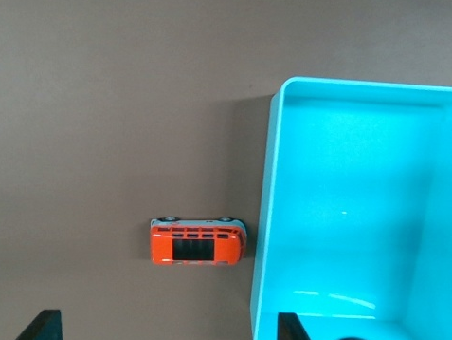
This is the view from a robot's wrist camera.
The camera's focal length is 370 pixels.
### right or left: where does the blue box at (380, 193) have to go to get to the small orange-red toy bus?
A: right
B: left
B: left

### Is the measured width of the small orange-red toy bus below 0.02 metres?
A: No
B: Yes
A: No

